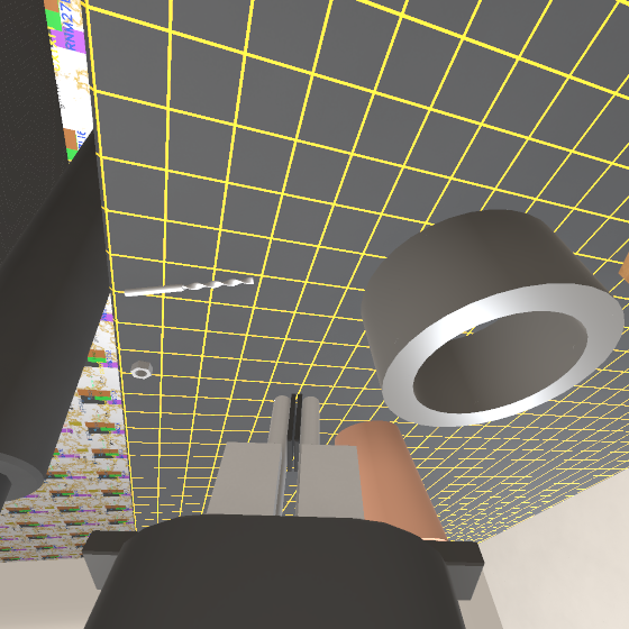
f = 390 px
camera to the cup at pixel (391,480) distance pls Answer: Roughly 0.262 m.
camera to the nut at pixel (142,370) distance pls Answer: Roughly 0.214 m.
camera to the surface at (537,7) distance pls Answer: Roughly 0.118 m.
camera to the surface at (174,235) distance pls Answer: Roughly 0.161 m.
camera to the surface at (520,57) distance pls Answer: Roughly 0.128 m.
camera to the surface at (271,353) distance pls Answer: Roughly 0.225 m.
